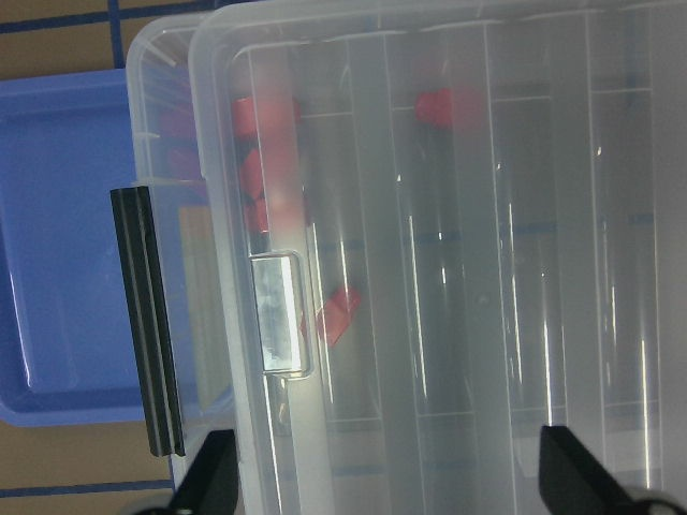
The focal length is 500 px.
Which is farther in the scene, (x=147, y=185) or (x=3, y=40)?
(x=3, y=40)

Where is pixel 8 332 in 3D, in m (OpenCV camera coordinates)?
(-0.340, 0.073, 0.499)

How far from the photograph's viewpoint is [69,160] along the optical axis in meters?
0.487

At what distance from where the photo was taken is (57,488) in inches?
20.91

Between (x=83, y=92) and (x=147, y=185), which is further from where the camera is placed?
(x=83, y=92)

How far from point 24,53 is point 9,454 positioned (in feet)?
1.356

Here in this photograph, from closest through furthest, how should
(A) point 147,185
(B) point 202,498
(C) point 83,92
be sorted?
(B) point 202,498, (A) point 147,185, (C) point 83,92

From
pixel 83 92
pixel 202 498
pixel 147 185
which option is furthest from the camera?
pixel 83 92

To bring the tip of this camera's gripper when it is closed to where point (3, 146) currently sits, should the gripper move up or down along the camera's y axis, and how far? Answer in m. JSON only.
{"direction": "up", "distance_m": 0.169}

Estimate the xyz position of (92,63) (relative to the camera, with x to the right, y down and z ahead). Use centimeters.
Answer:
(-24.4, -18.9, 47.8)

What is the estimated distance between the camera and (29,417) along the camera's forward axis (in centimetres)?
49.8

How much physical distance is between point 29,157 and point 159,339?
30.0cm

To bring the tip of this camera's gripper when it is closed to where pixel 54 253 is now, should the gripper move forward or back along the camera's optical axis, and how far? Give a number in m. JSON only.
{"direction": "forward", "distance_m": 0.338}

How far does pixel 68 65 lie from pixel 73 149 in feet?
0.262

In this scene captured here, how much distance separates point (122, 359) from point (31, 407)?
102mm

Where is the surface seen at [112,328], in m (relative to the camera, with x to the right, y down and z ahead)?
(-0.238, 0.070, 0.505)

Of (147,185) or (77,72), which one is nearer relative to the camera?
(147,185)

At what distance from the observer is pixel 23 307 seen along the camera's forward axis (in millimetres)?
505

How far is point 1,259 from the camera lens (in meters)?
0.494

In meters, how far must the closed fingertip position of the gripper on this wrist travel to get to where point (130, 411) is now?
0.419

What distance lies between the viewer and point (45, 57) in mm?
478

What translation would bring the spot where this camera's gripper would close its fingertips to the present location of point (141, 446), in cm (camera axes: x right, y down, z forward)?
(-22.7, 13.9, 35.9)

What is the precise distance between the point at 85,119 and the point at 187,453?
1.111ft

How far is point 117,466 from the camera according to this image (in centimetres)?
52.4

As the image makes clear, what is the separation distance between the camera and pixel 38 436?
0.524 m

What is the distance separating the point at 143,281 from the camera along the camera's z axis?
310mm

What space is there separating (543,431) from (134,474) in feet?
1.665
